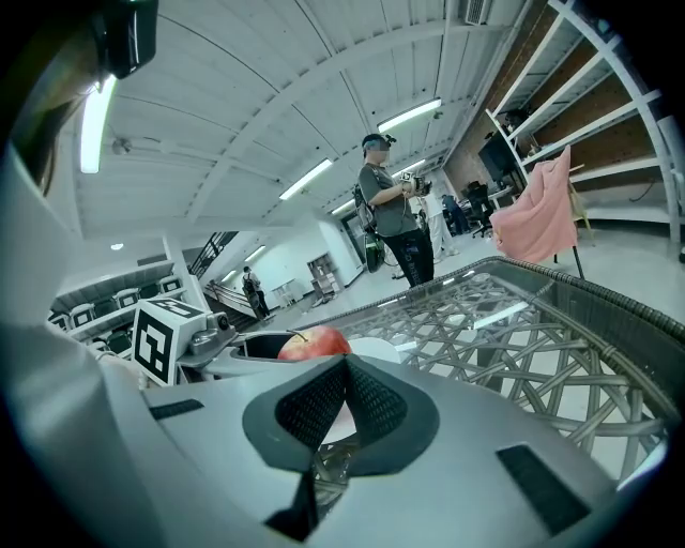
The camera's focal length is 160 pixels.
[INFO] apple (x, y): (313, 345)
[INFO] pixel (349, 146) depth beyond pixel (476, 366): 272 centimeters.
